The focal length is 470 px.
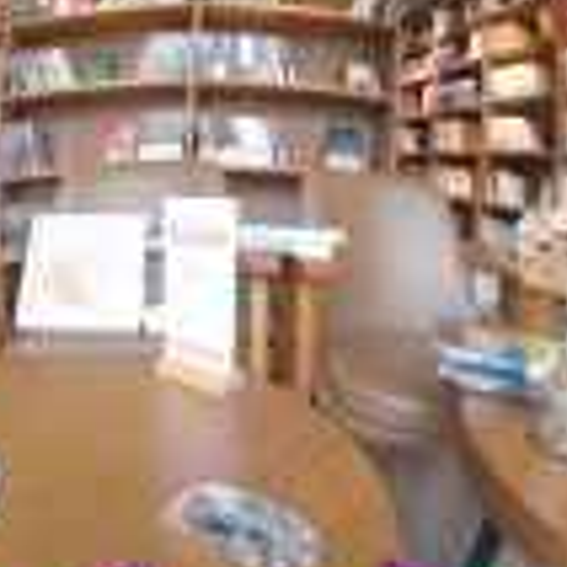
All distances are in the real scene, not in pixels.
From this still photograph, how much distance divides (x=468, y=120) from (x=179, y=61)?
2456 millimetres

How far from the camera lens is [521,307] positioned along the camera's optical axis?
3.620 ft

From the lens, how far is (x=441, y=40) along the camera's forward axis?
338.9 centimetres

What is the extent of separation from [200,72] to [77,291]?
1267 millimetres

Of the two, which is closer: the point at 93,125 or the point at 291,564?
the point at 291,564

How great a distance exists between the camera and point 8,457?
1.181 ft

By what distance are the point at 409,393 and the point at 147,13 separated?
1922mm

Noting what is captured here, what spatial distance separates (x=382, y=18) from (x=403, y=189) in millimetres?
1205

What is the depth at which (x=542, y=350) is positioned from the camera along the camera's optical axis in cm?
64.4

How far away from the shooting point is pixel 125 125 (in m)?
2.12

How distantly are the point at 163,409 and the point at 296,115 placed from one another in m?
2.00

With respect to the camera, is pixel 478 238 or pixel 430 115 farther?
pixel 430 115

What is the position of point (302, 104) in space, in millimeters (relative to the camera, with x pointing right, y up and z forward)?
(96, 901, 2207)

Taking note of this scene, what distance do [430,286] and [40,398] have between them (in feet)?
3.37

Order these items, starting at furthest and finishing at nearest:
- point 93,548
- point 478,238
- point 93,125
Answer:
1. point 478,238
2. point 93,125
3. point 93,548

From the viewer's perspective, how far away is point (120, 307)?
3.387 ft

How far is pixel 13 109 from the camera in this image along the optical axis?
73.21 inches

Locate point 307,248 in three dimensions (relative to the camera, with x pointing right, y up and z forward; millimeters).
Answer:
(46, 68, 889)

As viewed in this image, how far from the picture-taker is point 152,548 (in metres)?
0.28

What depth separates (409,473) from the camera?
4.576ft

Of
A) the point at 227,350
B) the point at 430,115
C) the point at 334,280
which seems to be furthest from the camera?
the point at 430,115

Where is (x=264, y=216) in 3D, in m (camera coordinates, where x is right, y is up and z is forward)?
(-0.091, 0.341, 2.342)

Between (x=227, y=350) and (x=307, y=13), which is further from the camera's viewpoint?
(x=307, y=13)
